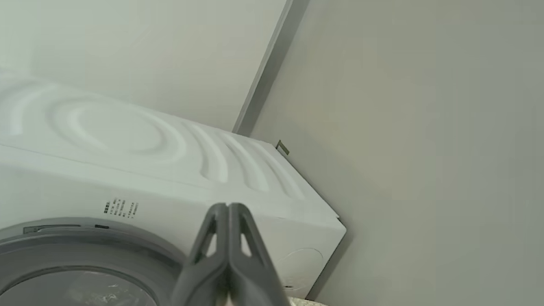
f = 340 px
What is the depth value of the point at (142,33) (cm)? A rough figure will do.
Roughly 93 centimeters.

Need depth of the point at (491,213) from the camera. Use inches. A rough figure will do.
19 inches or so.

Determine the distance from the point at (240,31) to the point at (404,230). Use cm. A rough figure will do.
Somewhere around 72 centimeters.

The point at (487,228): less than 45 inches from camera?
Yes

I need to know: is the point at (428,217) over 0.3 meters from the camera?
Yes

